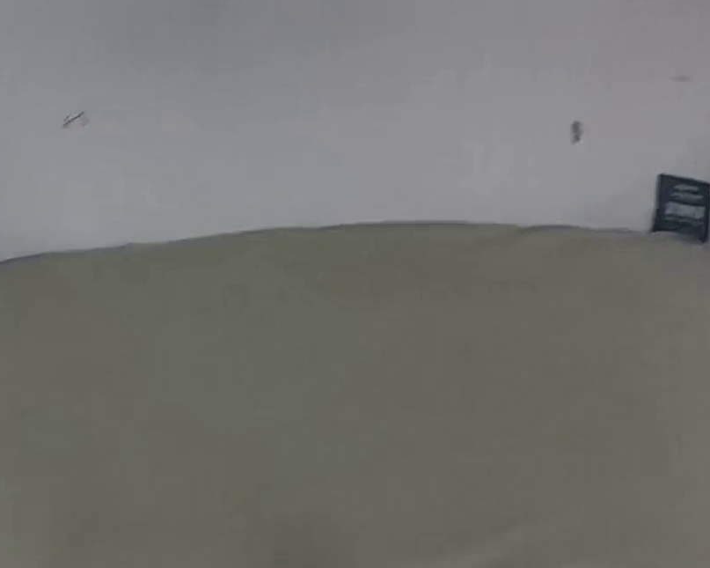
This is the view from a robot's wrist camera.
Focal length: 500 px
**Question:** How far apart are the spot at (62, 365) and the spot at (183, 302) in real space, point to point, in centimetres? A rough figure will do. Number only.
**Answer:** 18

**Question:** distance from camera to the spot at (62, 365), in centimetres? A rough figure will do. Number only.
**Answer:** 47

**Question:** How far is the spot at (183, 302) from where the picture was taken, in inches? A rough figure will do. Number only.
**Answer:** 24

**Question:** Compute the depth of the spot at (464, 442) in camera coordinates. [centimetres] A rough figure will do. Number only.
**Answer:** 36

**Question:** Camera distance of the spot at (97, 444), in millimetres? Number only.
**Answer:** 349

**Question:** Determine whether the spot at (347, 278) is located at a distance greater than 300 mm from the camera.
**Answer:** Yes

